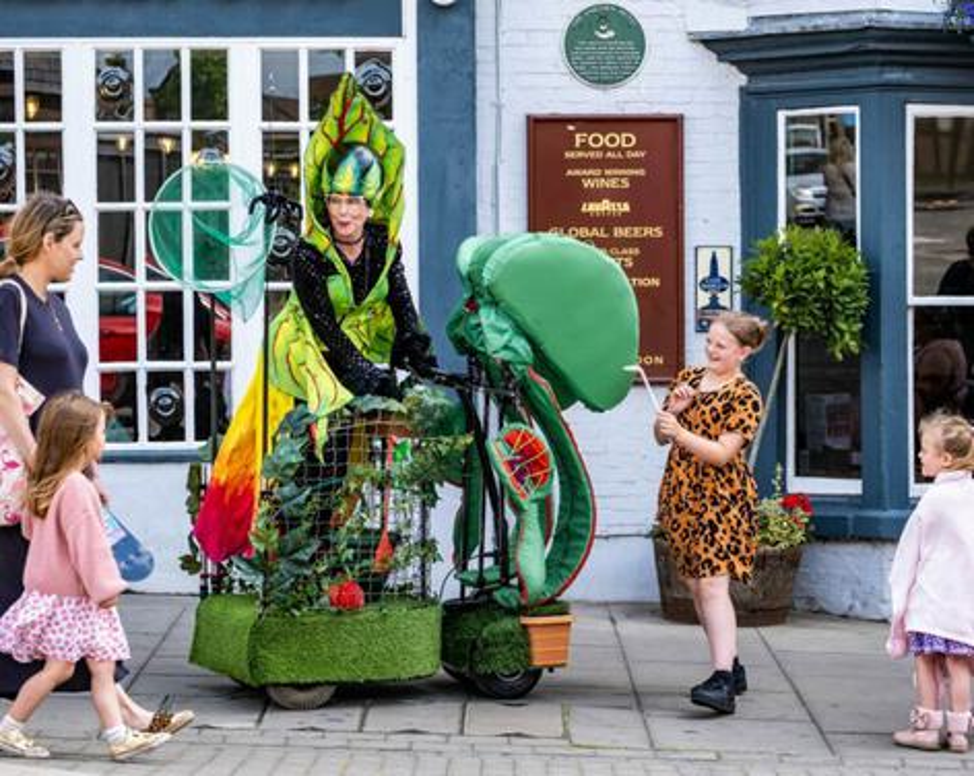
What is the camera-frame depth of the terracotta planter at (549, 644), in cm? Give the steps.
Opposite edges: (546, 615), (546, 668)
Physical size across the view ≈ 20.9 cm
Apparent size = 668 − 615 = 53 px
Focal length ≈ 2220 px
Depth = focal length × physical size / apparent size = 2220 × 20.9 / 53 = 875.4 cm
